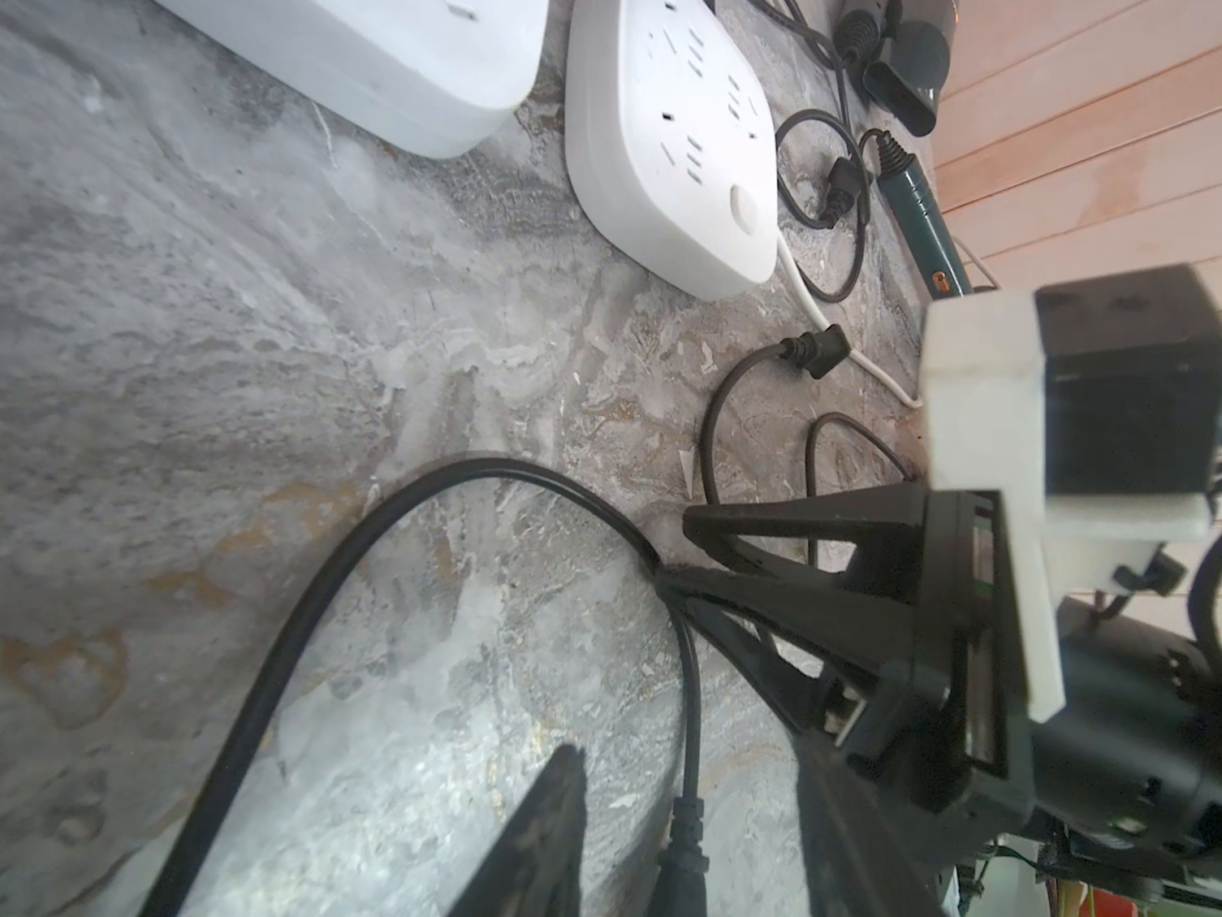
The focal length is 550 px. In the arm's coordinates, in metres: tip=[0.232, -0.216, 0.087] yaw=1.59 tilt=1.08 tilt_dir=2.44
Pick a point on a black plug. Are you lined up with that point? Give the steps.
Black plug: pixel (678, 849)
Where the gripper would land if it went straight down: (474, 713)
Error right in the image ≈ 0.075 m
Error up in the image ≈ -0.048 m
Image right, in the arm's axes = (cos(yaw), sin(yaw)) = (cos(1.59), sin(1.59)) = (-0.019, 1.000)
Image up, in the arm's axes = (-sin(yaw), cos(yaw)) = (-1.000, -0.019)
Move = error right * image right + error up * image up = 0.075 * (-0.019, 1.000) + (-0.048) * (-1.000, -0.019) = (0.047, 0.076) m
Target = tip + move = (0.232, -0.216) + (0.047, 0.076) = (0.279, -0.140) m
Distance to move = sqrt(0.047^2 + 0.076^2) = 0.089 m
Lined up (within 0.02 m)? 0.089 >= 0.02, so no
